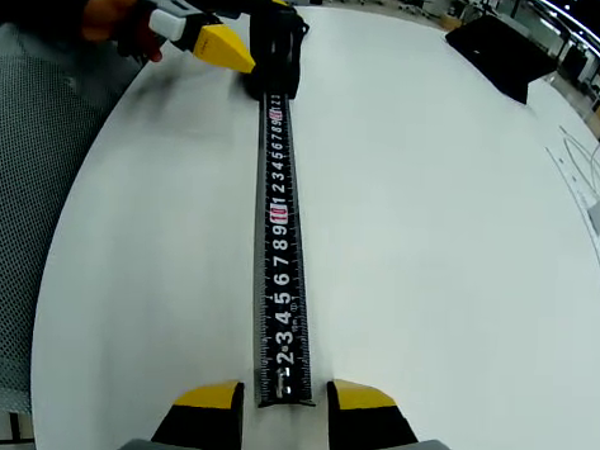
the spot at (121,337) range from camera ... 12.2 cm.
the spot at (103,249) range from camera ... 15.0 cm.
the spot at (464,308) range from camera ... 14.3 cm.
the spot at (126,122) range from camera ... 22.3 cm.
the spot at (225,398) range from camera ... 7.8 cm.
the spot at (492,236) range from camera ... 17.3 cm.
